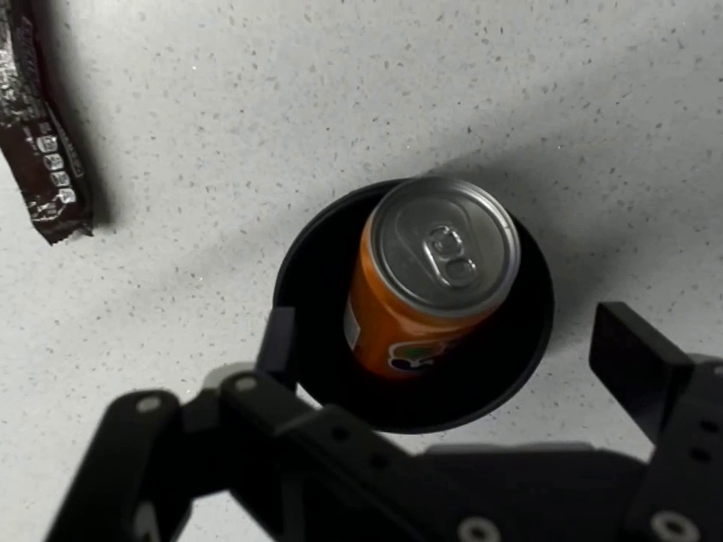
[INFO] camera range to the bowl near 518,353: 244 millimeters
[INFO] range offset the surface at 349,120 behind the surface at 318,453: 182 millimeters
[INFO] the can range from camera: 190 millimeters
